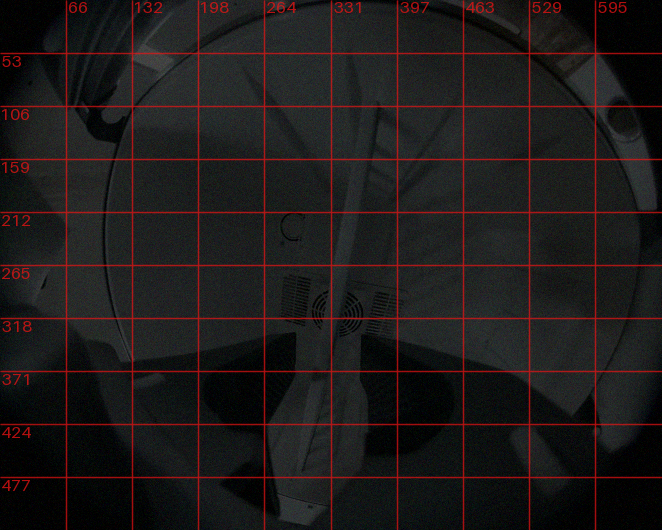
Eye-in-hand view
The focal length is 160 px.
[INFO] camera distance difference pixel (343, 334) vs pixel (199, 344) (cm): 10.1
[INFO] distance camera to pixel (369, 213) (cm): 22.1
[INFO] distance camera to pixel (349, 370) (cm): 25.0
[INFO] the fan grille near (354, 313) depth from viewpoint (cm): 23.9
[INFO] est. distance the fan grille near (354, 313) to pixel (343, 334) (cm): 4.3
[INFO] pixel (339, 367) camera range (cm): 25.2
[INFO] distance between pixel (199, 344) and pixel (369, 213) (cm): 28.8
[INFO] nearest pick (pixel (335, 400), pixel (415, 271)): pixel (415, 271)
